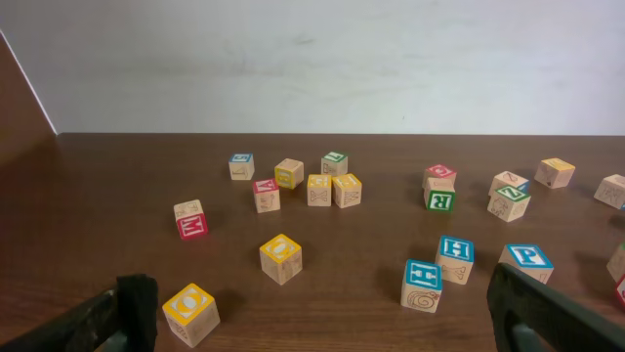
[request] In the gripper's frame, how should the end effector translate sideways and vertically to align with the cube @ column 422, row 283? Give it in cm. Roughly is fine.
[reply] 9 cm right and 13 cm down
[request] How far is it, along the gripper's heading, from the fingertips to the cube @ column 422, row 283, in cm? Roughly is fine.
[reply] 13 cm
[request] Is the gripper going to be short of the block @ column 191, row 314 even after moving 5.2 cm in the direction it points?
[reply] Yes
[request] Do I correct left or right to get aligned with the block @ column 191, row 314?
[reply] Left
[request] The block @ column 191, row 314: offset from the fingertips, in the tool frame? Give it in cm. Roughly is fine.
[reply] 9 cm left, 13 cm down and 10 cm forward
